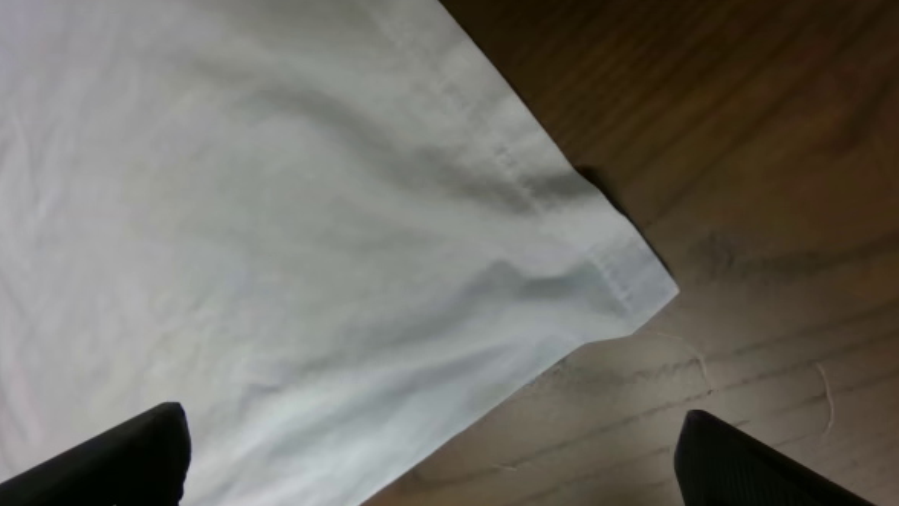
[request] Relative to my fingertips, how far to the side is the white cloth at x=286, y=237?
(A) left by 2.4in
(B) right by 2.4in
[reply] A
[request] how far do I still have to push forward to be even with the white cloth at x=286, y=237
(A) 4.8in
(B) 2.6in
[reply] A
